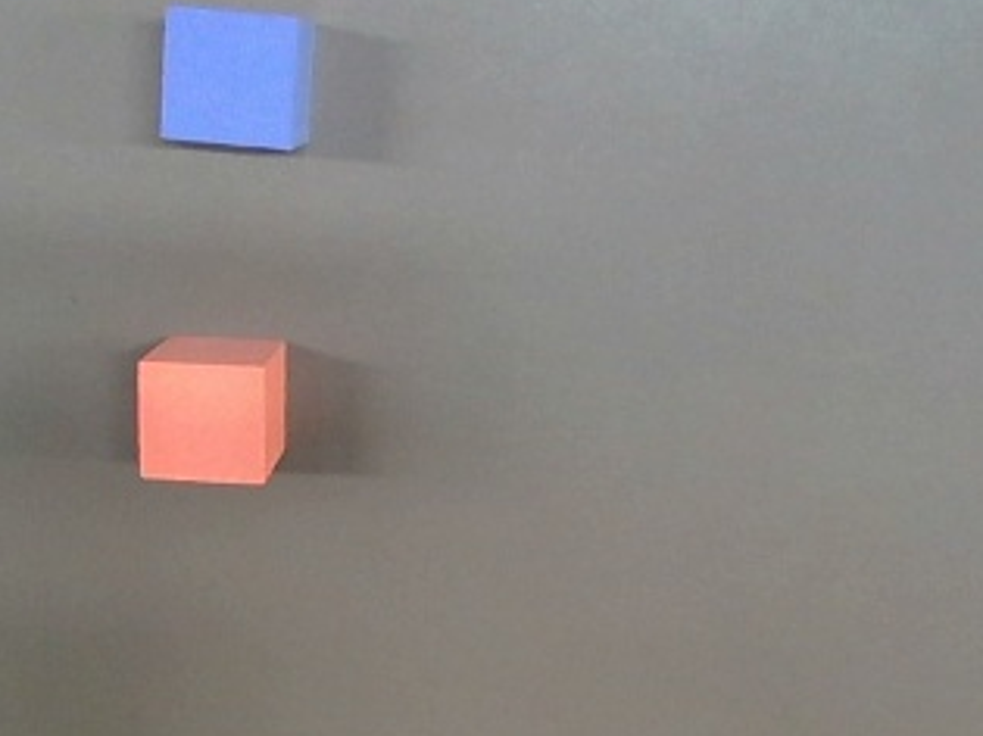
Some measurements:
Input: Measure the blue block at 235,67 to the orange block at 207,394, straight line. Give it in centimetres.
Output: 15.6cm or so.
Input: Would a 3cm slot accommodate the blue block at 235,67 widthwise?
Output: No.
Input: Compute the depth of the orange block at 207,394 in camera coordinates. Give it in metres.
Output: Its depth is about 0.583m.
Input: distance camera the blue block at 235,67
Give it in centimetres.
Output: Roughly 54.5cm from the viewpoint.
